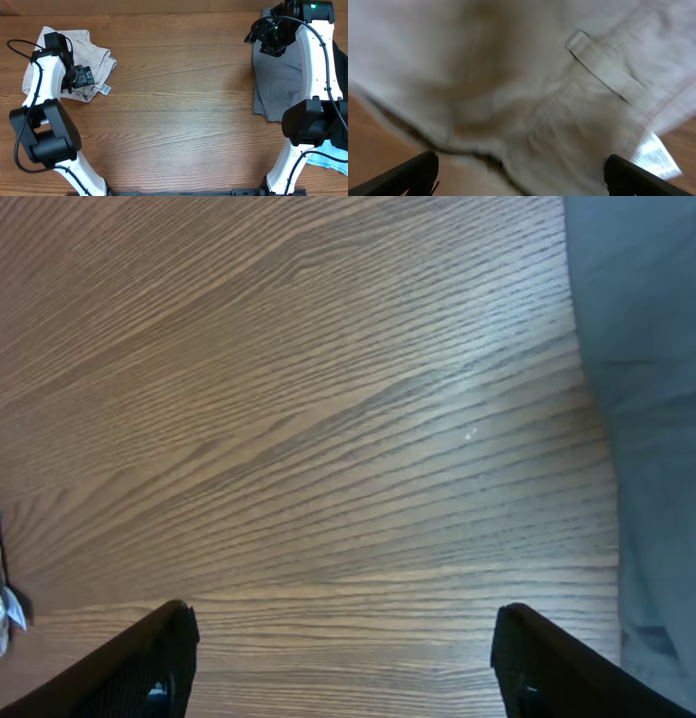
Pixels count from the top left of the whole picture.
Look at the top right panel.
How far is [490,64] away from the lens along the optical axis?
0.486ft

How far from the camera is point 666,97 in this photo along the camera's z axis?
5.18 inches

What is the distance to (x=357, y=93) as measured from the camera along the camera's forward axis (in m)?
0.167

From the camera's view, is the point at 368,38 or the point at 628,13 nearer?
the point at 628,13

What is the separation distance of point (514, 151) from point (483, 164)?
35mm

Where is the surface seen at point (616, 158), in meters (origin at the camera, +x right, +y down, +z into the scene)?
(0.047, 0.029, 0.087)

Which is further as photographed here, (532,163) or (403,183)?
(532,163)

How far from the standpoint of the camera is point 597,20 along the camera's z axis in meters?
0.132

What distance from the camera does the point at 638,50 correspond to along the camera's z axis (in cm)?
13.1

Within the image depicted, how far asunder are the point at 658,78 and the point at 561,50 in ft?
0.245

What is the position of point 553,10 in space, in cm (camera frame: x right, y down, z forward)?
(2.3, -6.6, 13.1)

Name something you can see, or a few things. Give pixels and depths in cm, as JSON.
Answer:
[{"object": "label", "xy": [655, 155], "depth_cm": 14.1}, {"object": "beige shorts", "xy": [527, 93], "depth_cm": 15.0}]

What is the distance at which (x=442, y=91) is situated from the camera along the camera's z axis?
0.161 m

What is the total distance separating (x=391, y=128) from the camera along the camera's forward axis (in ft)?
0.565

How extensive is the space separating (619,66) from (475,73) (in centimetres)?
11.5

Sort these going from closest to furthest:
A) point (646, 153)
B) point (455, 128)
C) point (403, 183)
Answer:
point (403, 183), point (646, 153), point (455, 128)

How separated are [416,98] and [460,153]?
0.218ft

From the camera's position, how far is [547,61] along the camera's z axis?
0.142 metres
